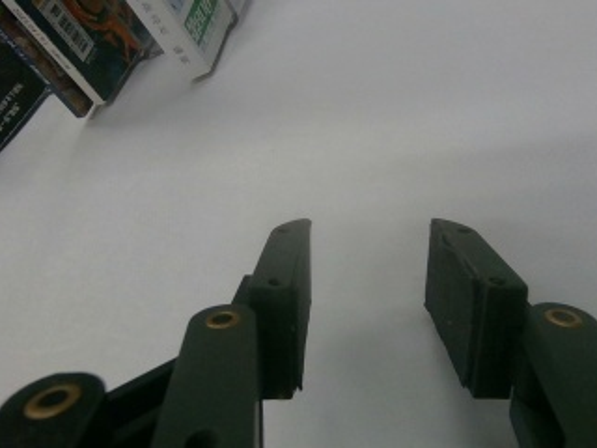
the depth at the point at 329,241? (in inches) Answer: 5.6 inches
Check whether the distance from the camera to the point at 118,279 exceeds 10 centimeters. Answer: yes
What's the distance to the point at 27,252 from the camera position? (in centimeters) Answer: 23.6 centimeters
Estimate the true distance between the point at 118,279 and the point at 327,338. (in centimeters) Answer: 10.9 centimeters
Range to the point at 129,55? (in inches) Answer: 11.8 inches
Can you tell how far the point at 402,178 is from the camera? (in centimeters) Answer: 14.0 centimeters
